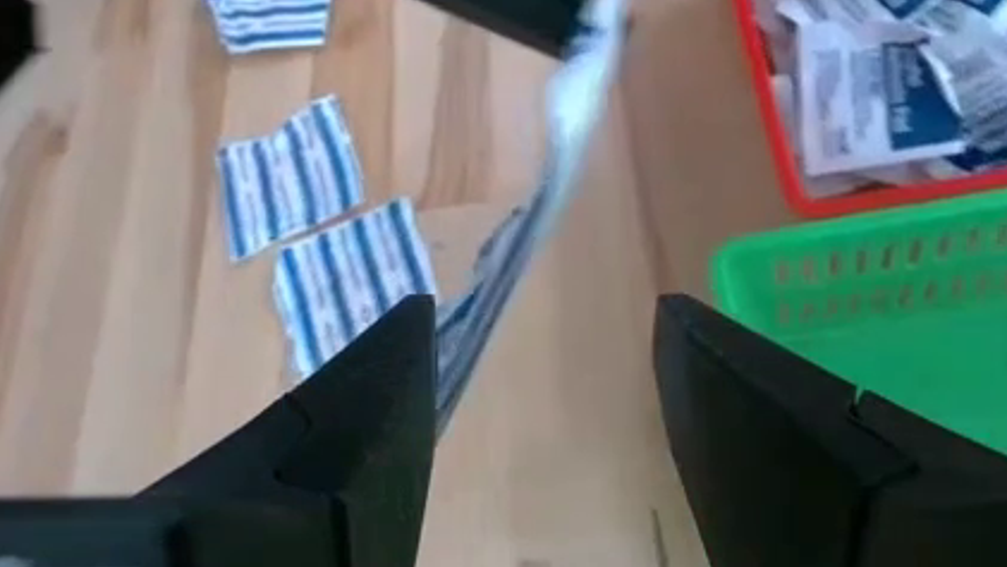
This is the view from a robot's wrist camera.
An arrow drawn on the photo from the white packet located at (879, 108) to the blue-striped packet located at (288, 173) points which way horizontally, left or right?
Left
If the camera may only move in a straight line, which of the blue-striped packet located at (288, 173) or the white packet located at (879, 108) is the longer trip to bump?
The blue-striped packet
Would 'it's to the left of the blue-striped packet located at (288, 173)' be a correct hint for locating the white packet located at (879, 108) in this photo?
No
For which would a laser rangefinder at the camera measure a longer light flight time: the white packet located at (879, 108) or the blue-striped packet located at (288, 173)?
The blue-striped packet
